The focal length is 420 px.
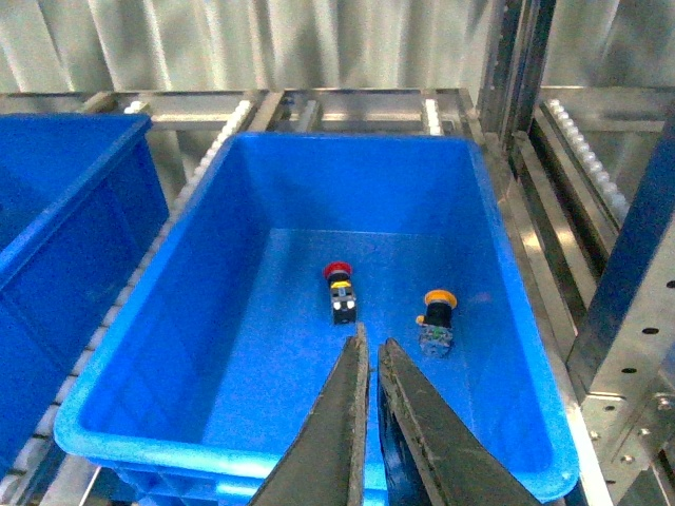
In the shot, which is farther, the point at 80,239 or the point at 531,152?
the point at 531,152

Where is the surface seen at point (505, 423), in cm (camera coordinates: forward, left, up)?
(33.8, -13.6, -13.4)

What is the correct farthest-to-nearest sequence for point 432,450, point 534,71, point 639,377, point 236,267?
point 534,71 > point 236,267 > point 639,377 > point 432,450

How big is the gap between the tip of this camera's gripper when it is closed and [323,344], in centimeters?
43.1

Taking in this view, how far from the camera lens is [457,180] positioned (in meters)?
0.61

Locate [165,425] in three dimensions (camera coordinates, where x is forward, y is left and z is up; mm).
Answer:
(389, 161, -156)

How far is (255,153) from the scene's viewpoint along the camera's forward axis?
24.63 inches

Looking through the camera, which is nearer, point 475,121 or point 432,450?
point 432,450

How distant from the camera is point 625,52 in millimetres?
996

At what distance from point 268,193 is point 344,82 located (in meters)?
0.56

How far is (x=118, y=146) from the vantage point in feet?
1.91

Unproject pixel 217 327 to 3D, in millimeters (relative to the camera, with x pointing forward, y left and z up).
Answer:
(524, 150, -86)

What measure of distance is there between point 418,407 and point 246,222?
584mm

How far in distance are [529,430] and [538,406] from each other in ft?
0.07

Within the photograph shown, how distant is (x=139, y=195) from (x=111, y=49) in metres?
0.63

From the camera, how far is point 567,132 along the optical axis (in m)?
0.89

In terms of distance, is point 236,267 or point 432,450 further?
point 236,267

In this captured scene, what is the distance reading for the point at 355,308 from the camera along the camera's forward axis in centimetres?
53.7

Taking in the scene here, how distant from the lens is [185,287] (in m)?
0.43

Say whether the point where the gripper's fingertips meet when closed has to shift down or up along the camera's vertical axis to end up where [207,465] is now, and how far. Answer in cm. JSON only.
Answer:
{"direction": "down", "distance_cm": 10.5}

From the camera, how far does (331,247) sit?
26.40 inches

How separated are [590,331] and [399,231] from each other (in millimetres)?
335

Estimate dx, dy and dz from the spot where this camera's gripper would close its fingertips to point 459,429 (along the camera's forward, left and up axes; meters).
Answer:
(-0.031, -0.012, -0.006)

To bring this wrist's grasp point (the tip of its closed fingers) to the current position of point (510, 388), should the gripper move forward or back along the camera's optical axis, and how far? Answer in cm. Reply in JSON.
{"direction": "forward", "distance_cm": 23.3}

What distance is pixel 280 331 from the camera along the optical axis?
1.770 feet

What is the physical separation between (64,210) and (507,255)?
0.49 metres

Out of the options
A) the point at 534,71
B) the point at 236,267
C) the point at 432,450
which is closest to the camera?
the point at 432,450
